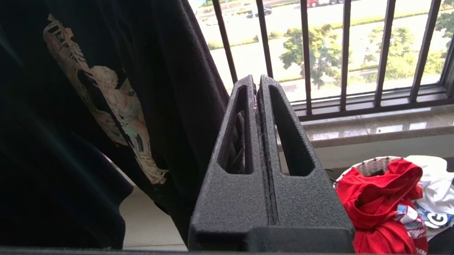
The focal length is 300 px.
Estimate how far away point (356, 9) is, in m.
0.92
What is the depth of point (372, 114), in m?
1.17
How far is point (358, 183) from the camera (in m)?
0.84
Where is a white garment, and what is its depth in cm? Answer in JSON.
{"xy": [439, 208], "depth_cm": 81.3}
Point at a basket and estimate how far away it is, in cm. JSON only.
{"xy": [371, 166], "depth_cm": 96.5}
